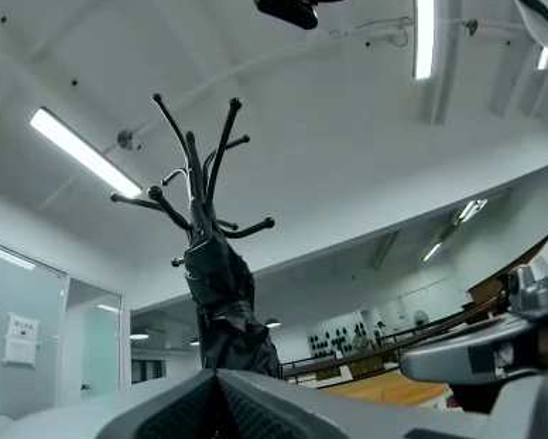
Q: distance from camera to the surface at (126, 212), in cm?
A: 291.3
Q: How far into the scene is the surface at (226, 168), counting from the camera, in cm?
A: 332.2
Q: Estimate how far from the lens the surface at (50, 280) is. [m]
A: 1.544
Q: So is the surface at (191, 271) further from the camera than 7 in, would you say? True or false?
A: true
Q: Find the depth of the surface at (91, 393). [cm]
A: 157.6
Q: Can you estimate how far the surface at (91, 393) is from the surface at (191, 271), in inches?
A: 135.8
